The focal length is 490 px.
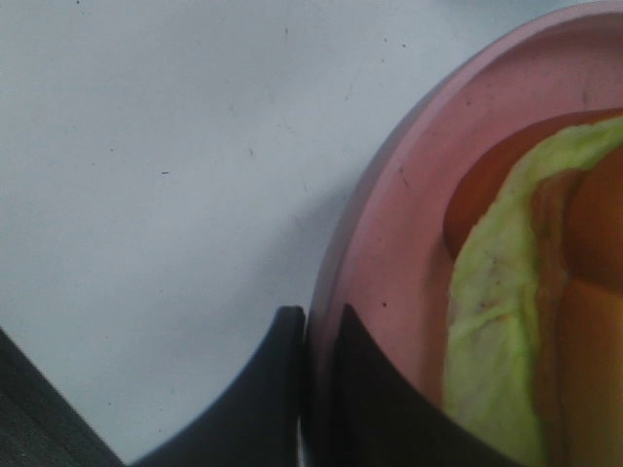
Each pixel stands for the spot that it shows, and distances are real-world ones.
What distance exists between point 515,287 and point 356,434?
0.086 metres

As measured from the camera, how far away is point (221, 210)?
30.1 cm

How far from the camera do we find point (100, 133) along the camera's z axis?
270mm

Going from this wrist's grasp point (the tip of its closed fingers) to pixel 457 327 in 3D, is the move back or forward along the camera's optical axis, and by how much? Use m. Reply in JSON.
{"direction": "forward", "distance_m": 0.019}

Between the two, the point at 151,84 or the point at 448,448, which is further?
the point at 151,84

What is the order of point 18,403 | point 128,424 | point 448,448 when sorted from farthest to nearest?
point 128,424 > point 18,403 > point 448,448

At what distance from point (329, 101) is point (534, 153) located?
0.212 m

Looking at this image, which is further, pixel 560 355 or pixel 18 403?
pixel 18 403

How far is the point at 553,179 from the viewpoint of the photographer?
13.6 cm

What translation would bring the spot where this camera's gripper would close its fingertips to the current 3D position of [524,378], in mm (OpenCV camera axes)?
(58, 14, 14)

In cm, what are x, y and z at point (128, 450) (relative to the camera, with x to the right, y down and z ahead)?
(-10.4, 13.5, 28.0)

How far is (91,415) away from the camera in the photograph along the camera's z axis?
27.1cm

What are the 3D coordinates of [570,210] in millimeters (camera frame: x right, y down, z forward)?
(71, -1, 134)

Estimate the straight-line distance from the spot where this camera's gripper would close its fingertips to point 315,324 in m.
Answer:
0.016

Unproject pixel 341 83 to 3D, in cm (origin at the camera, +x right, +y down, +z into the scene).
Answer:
(2.1, -9.1, 33.7)

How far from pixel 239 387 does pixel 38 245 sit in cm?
22.2

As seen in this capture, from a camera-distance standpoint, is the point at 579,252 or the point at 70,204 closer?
the point at 579,252

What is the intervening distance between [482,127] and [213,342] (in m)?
0.219

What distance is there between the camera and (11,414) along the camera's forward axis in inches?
10.00

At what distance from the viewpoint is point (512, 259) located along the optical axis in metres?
0.137

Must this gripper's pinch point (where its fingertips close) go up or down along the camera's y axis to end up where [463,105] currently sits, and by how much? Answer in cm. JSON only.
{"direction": "up", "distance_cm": 6.2}

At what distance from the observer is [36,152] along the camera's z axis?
10.12 inches

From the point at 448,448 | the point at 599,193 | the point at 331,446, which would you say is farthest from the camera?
the point at 599,193

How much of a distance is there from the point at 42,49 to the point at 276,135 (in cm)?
13.7

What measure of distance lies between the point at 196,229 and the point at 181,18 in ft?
0.407

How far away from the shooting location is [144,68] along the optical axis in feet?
0.917

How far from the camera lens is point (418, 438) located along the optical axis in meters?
0.065
